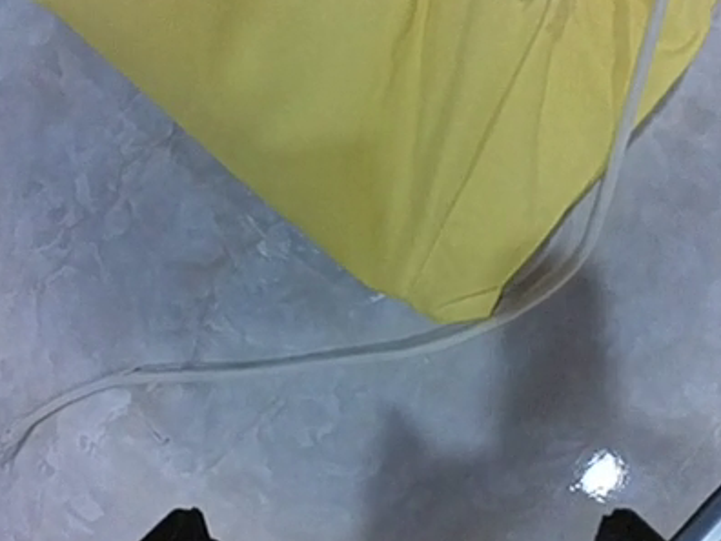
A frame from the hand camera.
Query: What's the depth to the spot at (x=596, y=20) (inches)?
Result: Somewhere near 7.7 inches.
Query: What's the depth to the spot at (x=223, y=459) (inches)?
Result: Somewhere near 9.8 inches.
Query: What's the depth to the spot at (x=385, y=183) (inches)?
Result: Somewhere near 7.7 inches.
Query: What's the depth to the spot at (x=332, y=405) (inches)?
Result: Somewhere near 9.6 inches.
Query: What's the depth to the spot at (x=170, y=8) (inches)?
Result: Somewhere near 7.5 inches.
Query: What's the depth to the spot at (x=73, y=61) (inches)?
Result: Somewhere near 9.7 inches.
